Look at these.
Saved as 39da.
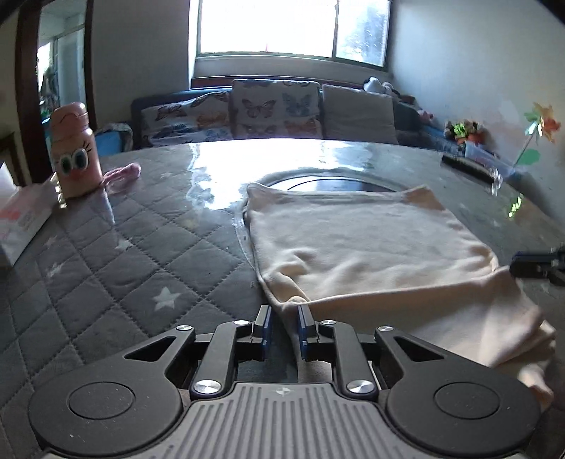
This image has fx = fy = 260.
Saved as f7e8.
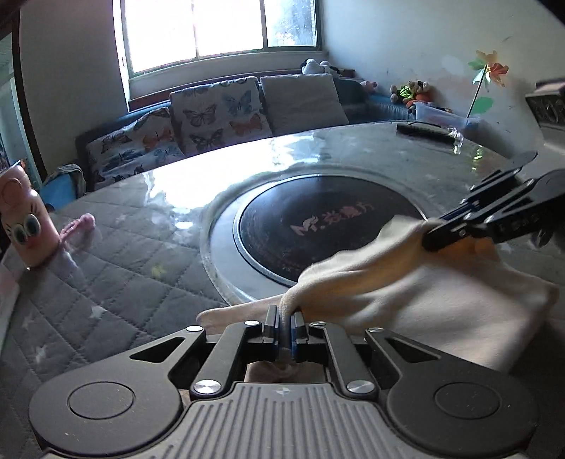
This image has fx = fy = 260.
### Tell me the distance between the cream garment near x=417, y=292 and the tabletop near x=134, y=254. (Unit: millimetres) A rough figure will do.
292 mm

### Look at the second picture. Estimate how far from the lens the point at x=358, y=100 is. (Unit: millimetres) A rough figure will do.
1949 mm

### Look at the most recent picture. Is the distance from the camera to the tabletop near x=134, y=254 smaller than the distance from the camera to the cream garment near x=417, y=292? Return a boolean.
False

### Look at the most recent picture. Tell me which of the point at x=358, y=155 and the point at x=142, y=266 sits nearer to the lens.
The point at x=142, y=266

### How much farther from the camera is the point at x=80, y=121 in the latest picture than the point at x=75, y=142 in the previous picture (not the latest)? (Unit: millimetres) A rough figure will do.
987 mm

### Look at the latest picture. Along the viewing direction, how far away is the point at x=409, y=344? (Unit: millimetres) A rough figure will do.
81 mm

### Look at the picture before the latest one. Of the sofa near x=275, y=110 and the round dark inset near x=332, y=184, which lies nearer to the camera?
The round dark inset

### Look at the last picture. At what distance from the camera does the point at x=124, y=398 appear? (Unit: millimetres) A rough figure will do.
49 mm

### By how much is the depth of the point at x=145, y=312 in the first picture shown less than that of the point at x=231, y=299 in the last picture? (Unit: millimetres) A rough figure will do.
39 mm

